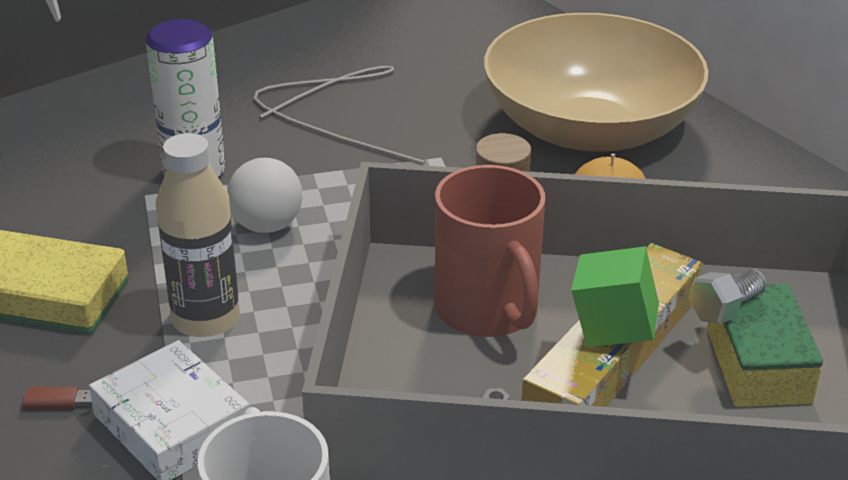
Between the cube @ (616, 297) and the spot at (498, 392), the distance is 10.7 cm.
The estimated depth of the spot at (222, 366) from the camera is 98.2 cm.
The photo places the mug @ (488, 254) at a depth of 96.0 cm.
